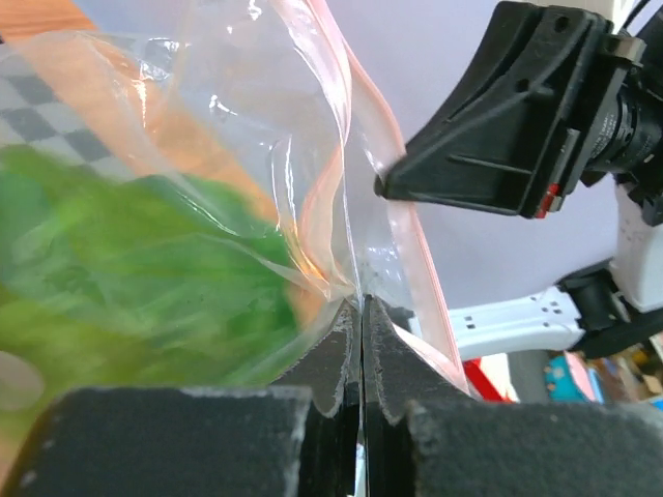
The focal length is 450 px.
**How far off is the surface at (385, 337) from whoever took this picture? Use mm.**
104 millimeters

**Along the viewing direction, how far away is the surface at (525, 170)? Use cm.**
22.2 centimeters

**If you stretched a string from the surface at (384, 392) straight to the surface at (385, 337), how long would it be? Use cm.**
3.1 centimeters

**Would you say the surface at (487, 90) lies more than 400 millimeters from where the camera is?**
no

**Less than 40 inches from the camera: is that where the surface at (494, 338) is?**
yes

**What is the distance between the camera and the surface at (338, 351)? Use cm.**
9.6 centimeters

